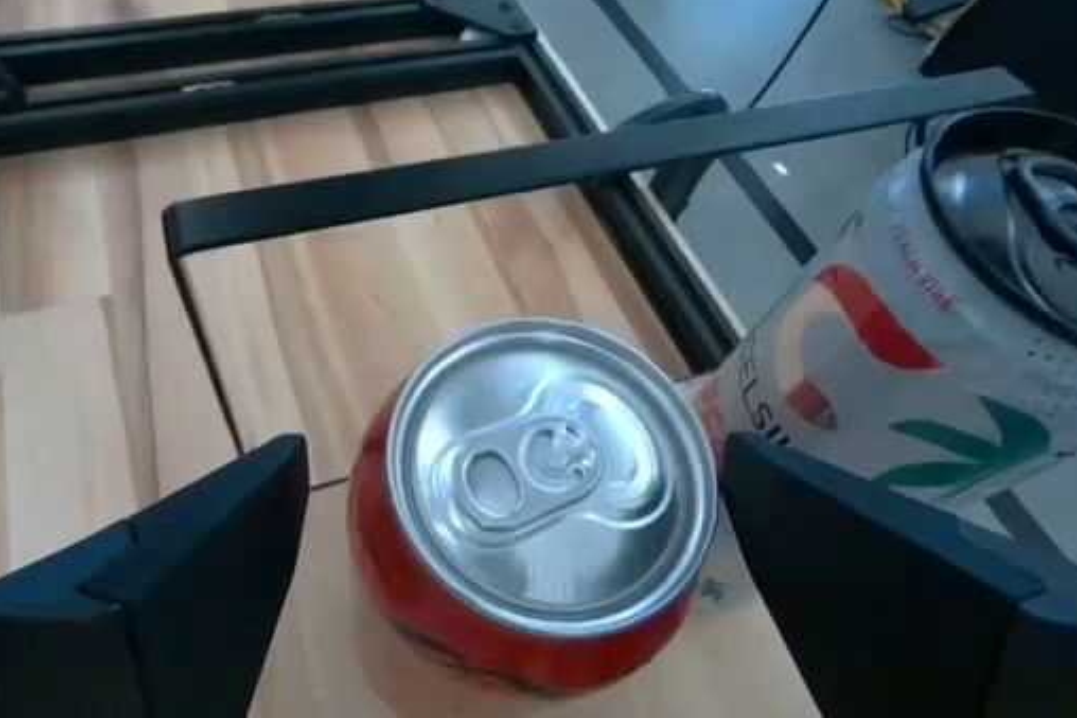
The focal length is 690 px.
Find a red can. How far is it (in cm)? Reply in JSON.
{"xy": [550, 486], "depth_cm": 10.9}
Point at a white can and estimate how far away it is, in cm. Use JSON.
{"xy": [963, 316], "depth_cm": 10.3}
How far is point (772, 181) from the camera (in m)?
1.68
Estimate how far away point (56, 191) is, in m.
0.34
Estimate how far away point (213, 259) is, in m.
0.33
